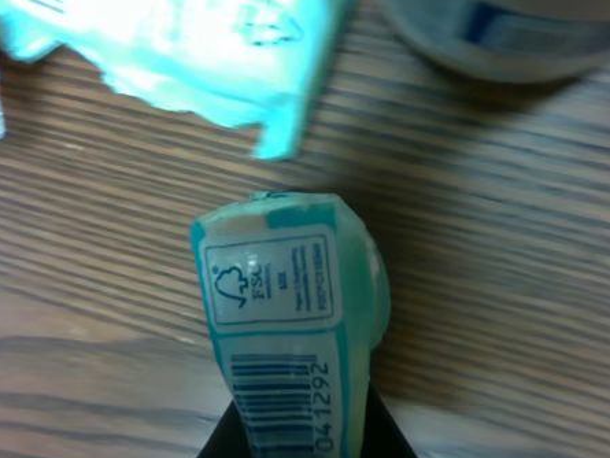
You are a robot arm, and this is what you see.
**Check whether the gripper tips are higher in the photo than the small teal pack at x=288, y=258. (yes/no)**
No.

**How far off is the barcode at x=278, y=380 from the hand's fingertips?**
My estimate: 3.5 centimetres.

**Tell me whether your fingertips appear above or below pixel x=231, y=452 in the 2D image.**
In the 2D image, the fingertips are above pixel x=231, y=452.

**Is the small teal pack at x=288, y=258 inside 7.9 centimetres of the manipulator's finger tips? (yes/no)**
Yes

